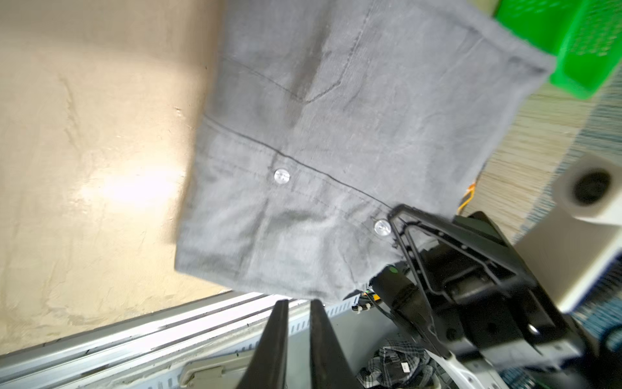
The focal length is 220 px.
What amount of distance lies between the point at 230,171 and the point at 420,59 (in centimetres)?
13.8

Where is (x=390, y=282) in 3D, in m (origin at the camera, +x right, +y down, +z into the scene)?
(0.171, 0.165, 0.403)

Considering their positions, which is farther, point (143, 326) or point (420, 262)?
point (143, 326)

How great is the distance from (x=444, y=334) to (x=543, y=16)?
0.359 metres

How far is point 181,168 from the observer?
0.635 feet

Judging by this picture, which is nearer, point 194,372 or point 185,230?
point 185,230

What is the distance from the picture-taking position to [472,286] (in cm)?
15.0

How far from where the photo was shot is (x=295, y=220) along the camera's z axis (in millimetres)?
167

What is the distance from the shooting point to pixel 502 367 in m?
0.137

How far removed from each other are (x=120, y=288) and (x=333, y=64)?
10.40 inches

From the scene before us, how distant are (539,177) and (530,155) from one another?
0.046m

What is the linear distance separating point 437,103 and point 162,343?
359mm

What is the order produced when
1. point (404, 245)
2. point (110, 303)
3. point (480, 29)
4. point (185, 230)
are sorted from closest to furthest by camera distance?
point (480, 29) → point (404, 245) → point (185, 230) → point (110, 303)

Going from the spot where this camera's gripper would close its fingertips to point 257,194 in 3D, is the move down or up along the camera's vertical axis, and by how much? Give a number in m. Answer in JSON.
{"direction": "up", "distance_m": 0.046}

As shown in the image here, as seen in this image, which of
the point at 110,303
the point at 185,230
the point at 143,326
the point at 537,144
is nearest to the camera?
the point at 185,230

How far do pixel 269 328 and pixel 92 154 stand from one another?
0.180 meters

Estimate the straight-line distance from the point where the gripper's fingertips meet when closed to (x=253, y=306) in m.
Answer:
0.253

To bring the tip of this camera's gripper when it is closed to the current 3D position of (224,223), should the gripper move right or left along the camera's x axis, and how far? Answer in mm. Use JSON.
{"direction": "left", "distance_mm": 60}

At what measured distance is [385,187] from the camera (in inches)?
5.91

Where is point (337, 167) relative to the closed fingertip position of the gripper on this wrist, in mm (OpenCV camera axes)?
(27, -64, 53)

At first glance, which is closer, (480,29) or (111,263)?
(480,29)

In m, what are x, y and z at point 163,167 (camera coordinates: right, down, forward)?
(-0.116, -0.016, 0.186)

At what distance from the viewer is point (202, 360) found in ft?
0.990

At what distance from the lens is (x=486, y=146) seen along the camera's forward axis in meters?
0.139

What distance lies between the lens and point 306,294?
0.658ft

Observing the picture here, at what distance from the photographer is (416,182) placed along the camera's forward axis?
0.147 metres

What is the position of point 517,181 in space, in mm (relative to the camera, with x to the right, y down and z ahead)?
(492, -14, 488)
